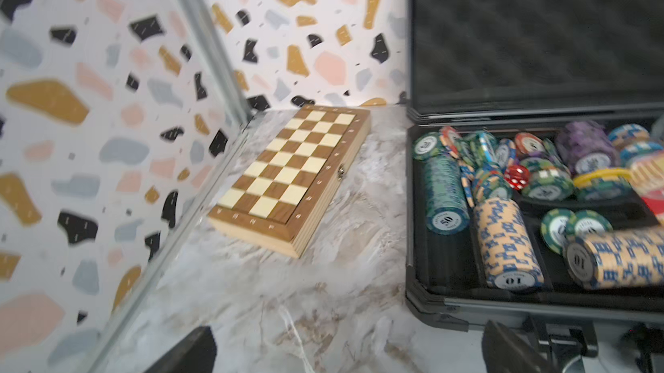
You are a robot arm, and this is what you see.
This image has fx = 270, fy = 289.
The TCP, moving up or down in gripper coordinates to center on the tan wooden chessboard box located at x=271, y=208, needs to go 7.3 cm down.
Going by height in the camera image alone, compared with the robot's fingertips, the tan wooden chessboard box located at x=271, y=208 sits higher.
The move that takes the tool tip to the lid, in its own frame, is 22.7 cm to the right, 10.2 cm up and 27.7 cm forward.
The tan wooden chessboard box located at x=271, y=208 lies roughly 23.2 cm from the fingertips.
